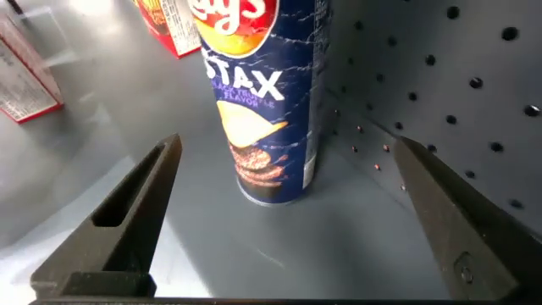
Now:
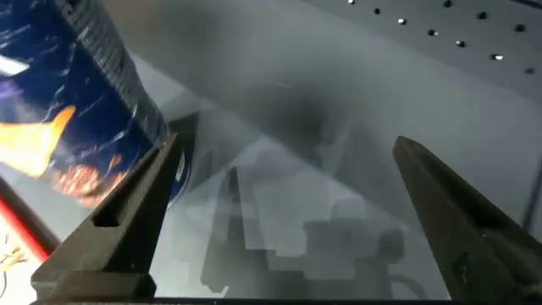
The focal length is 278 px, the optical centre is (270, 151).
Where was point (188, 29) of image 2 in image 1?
[201, 151]
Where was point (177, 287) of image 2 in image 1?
out of view
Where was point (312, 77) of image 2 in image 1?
[307, 249]
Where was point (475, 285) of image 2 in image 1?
on the gripper
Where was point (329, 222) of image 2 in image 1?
out of view
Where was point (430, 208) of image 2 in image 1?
on the gripper
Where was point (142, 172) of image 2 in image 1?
on the gripper
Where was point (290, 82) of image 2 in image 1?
[280, 250]
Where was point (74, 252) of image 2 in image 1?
on the gripper
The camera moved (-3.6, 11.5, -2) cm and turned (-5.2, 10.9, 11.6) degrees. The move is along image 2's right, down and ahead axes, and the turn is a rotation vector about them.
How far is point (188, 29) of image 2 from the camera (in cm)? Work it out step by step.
Same point in image 1: (201, 151)
Lens distortion: small
With the camera's turn undone = (201, 151) rotated by (5.2, -10.9, -11.6) degrees = (140, 145)
Parallax in y = 145 - 29 = 116 px
Pixels from centre = 145 - 151 = -6 px
Depth = (focal length × move down - pixels from centre × move ahead) / parallax = (278 × 11.5 - (-6) × (-2)) / 116 = (3197 - 12) / 116 = 3185 / 116 = 27.5 cm
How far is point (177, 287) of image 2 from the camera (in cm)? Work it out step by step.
Same point in image 1: out of view, so can't triangulate
Depth ≈ 16.4 cm
